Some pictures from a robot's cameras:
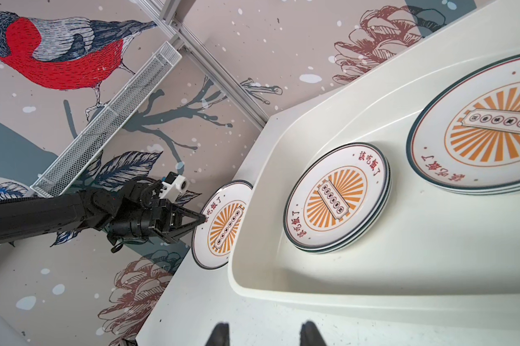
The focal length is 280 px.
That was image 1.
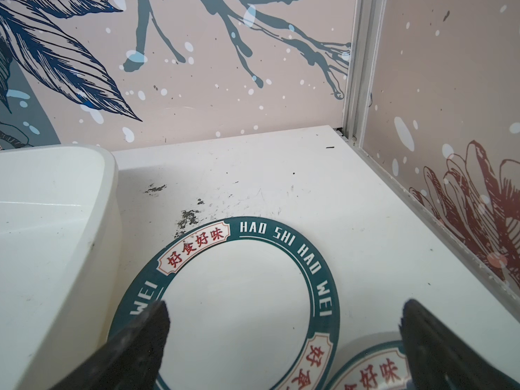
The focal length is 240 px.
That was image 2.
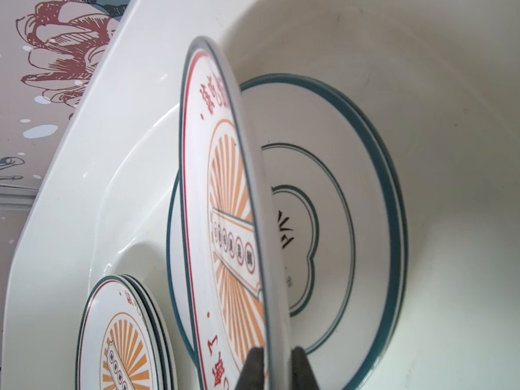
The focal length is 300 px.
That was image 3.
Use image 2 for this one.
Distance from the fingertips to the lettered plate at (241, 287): 0.140 meters.
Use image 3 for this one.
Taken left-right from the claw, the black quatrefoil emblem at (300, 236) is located 0.014 meters right.
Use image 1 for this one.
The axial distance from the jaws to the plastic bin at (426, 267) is 0.150 meters.
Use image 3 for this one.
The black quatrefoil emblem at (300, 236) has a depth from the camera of 0.157 meters.
